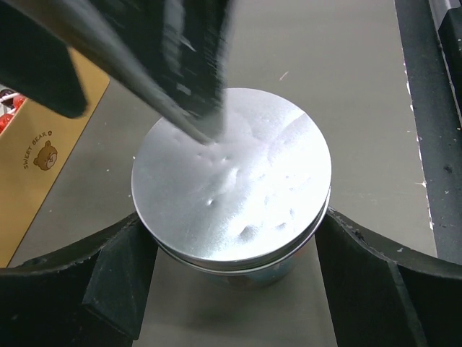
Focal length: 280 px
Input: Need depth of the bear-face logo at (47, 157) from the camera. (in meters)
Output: Somewhere near 0.194 meters.
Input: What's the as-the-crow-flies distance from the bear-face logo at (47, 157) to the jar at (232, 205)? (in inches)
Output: Roughly 6.3 inches.
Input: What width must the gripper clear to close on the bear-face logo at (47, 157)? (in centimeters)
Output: It measures about 1.3 centimeters.
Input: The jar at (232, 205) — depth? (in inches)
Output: About 4.0 inches.
